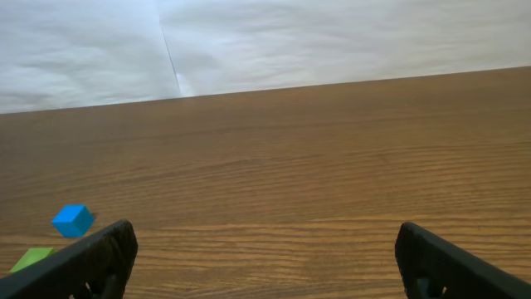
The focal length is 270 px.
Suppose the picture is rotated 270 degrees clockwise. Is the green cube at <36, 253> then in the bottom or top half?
Bottom.
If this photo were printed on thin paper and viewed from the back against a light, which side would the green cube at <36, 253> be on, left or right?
Right.
